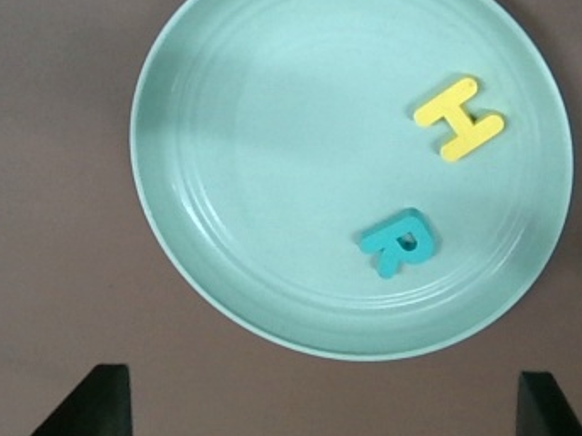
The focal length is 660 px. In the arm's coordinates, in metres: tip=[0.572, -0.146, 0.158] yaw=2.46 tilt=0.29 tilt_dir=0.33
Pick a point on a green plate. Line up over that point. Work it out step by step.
Green plate: pixel (280, 146)
Going straight down, the gripper lands at: (395, 176)
Offset right in the image ~ -0.055 m
Offset up in the image ~ 0.014 m
Image right, in the arm's axes = (cos(yaw), sin(yaw)) = (cos(2.46), sin(2.46)) = (-0.777, 0.630)
Image up, in the arm's axes = (-sin(yaw), cos(yaw)) = (-0.630, -0.777)
Move = offset right * image right + offset up * image up = -0.055 * (-0.777, 0.630) + 0.014 * (-0.630, -0.777) = (0.034, -0.046) m
Target = tip + move = (0.572, -0.146) + (0.034, -0.046) = (0.606, -0.192) m
Length of the move = sqrt(0.034**2 + (-0.046)**2) = 0.057 m
Lined up before moving (within 0.02 m)? 0.057 >= 0.02, so no
